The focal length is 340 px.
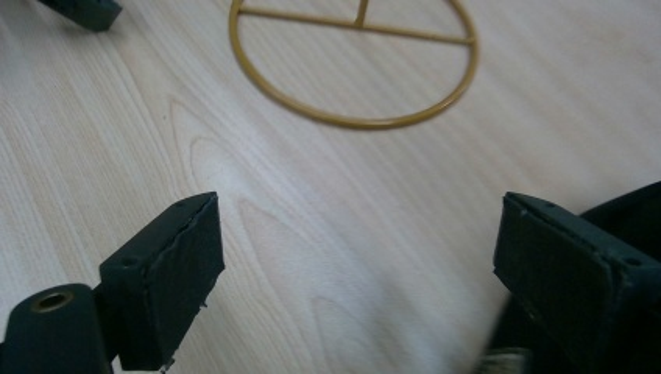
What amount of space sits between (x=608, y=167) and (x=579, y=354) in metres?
0.179

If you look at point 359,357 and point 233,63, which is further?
point 233,63

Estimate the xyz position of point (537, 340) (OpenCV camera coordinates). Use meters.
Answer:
(0.085, 0.063, 0.137)

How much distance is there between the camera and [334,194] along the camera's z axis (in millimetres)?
170

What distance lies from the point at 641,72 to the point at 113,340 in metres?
0.327

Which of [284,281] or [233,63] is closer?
[284,281]

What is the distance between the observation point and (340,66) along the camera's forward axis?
20.8 cm

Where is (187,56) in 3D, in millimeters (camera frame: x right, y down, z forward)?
(-84, -77, 199)

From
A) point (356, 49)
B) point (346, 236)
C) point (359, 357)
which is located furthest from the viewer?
point (356, 49)

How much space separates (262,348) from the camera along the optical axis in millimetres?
137

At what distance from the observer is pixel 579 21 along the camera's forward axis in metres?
0.251

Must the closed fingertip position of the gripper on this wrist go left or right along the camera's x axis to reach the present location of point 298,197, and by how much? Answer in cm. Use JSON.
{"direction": "left", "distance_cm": 2.4}

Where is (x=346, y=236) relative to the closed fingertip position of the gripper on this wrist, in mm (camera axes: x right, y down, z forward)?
(-1, 17, 49)

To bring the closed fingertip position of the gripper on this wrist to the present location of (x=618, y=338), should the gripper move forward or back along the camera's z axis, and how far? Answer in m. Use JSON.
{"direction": "back", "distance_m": 0.053}

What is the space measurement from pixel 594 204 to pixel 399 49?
145mm

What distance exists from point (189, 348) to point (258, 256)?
4.5 cm

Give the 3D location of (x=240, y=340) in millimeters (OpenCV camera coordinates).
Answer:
(-36, 63, 138)

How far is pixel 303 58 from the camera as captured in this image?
20.7cm

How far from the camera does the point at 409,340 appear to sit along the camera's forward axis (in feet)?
0.473

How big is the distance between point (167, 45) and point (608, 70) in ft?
0.953

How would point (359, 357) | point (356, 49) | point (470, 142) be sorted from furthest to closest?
point (356, 49) → point (470, 142) → point (359, 357)

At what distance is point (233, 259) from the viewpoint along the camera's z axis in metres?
0.152

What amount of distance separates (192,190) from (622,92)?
0.276 metres

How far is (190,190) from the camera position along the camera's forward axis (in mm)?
164

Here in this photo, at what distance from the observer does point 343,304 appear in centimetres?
14.8

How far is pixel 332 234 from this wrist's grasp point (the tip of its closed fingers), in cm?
5.2

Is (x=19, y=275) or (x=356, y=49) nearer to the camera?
(x=19, y=275)
